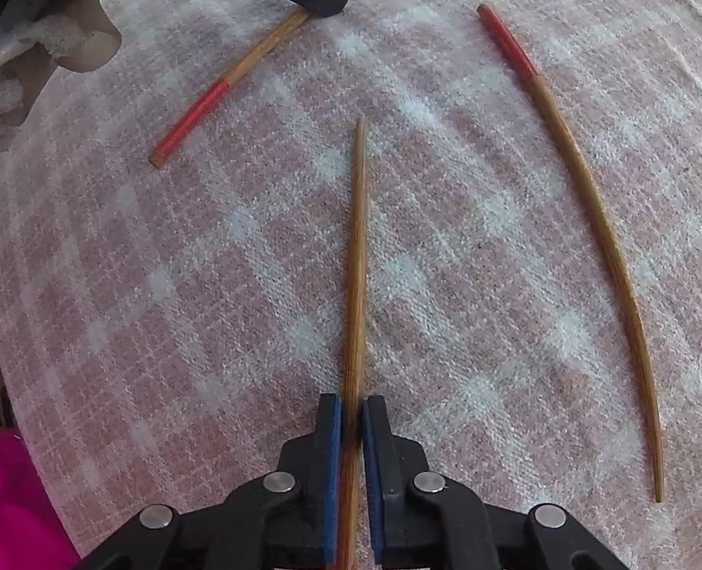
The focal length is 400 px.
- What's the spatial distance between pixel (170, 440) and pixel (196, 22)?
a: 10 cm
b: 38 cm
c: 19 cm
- c
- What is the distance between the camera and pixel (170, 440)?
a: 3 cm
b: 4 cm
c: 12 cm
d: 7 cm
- c
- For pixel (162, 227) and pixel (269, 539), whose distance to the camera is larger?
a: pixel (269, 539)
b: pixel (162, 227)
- b
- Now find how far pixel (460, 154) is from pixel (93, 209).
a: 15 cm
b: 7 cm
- a
